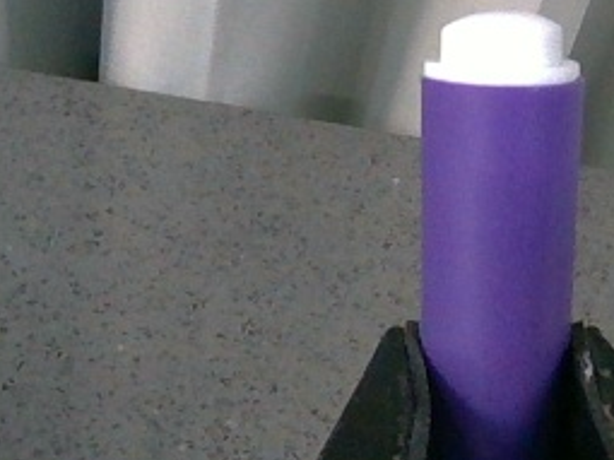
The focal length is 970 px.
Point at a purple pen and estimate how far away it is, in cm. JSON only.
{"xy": [502, 87], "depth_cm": 8.3}
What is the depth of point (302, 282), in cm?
34.2
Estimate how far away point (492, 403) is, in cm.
8.7
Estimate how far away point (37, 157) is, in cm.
36.1
